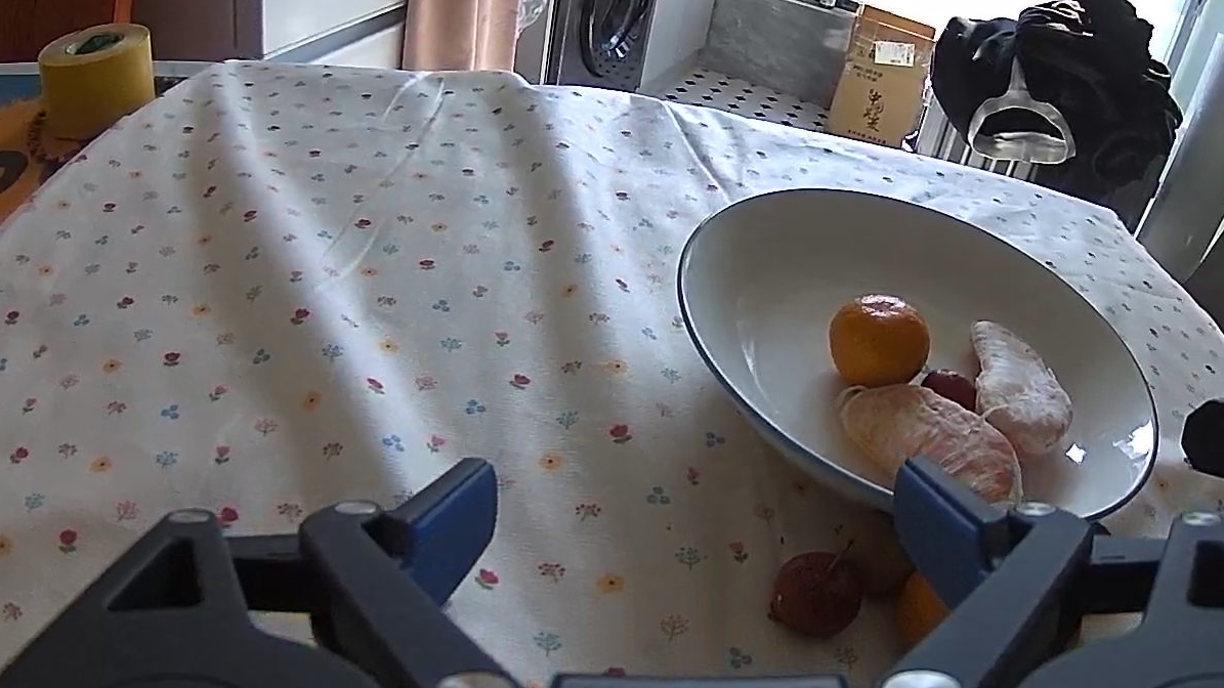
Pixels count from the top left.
teleop here, will the whole mandarin at [878, 339] fit between the pads at 2 cm open? True or false? Answer: False.
Say which is nearer to the lens: the red lychee at [814, 589] or the yellow tape roll at [96, 78]. Answer: The red lychee.
distance camera the small red fruit at [953, 389] Answer: 27.6 cm.
Tell me how far into the scene the white plate at [778, 261] sits, measured from the camera. Answer: 33.4 cm.
